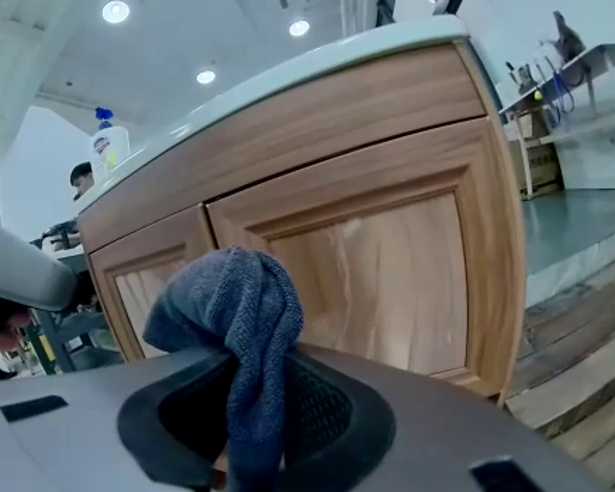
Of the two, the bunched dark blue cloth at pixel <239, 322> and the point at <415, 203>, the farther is the point at <415, 203>.
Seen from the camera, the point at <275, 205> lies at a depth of 183 mm.
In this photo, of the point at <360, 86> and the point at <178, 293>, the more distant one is the point at <360, 86>.
